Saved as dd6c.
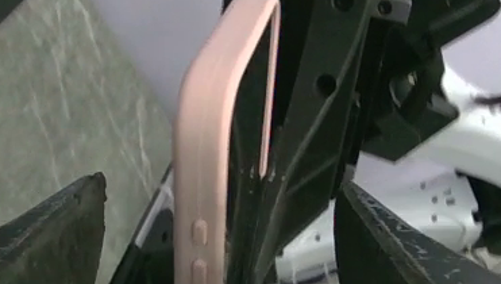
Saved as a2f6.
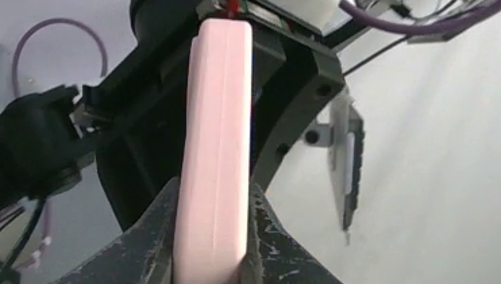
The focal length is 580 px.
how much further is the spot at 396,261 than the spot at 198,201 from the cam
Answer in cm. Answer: 168.7 cm
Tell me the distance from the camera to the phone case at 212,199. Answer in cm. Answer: 10.2 cm
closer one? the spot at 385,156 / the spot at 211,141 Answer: The spot at 211,141
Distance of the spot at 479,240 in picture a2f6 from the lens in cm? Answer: 185.7 cm
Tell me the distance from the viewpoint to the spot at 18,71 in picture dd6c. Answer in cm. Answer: 56.0 cm
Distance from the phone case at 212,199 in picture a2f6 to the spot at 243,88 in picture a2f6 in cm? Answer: 2.4 cm
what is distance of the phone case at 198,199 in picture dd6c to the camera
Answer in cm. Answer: 12.9 cm
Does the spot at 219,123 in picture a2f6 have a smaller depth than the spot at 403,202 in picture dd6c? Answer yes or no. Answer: Yes
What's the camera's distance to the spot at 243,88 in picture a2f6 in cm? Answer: 11.4 cm
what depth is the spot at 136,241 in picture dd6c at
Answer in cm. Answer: 62.7 cm
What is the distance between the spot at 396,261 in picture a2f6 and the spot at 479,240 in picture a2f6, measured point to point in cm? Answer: 29.5 cm
